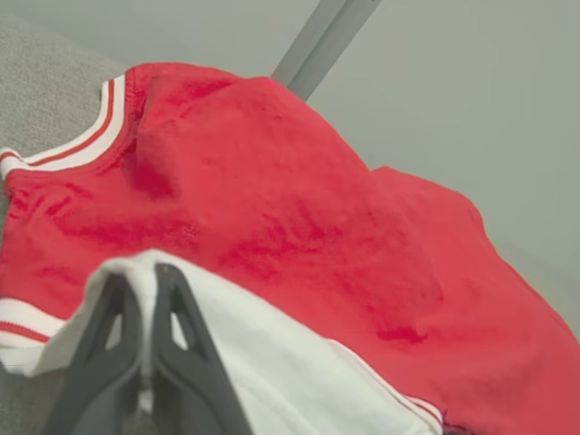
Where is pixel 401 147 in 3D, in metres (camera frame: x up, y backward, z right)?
(0.107, -0.918, 0.163)

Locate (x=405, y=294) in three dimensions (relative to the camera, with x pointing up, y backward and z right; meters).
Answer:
(-0.039, -0.293, 0.055)

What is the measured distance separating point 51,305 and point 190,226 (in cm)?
7.2

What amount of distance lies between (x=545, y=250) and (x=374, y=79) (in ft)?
1.752

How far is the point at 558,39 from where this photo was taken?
874 millimetres

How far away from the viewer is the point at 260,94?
12.07 inches

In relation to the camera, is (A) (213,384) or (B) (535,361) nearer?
(A) (213,384)

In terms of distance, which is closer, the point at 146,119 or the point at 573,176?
the point at 146,119

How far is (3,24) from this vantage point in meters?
0.329

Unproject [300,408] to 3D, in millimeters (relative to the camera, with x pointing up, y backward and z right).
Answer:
(-52, -148, 3)

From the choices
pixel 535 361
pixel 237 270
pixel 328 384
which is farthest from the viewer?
pixel 535 361

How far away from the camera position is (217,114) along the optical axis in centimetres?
28.7

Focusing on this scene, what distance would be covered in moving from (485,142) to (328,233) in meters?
0.742

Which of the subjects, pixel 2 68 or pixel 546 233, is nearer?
pixel 2 68

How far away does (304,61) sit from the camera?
782 millimetres

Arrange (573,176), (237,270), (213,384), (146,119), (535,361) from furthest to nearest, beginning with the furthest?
(573,176)
(535,361)
(146,119)
(237,270)
(213,384)

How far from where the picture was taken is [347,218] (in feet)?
0.916

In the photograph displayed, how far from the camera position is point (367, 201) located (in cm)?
28.7

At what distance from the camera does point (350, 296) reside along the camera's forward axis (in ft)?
0.910

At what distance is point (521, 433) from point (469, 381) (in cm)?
3.9

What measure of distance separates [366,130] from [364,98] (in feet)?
0.180

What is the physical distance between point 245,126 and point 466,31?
0.626 metres

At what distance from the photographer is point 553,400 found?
0.343 m
